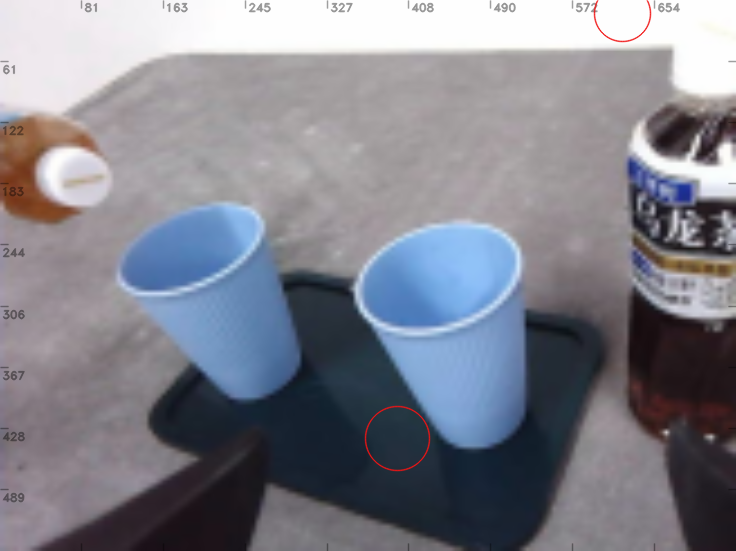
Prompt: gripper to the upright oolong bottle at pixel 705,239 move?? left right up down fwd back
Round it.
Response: right: 9 cm, up: 0 cm, forward: 13 cm

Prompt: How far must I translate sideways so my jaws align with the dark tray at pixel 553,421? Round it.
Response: right: 5 cm

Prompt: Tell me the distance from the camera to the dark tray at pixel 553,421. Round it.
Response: 36 cm

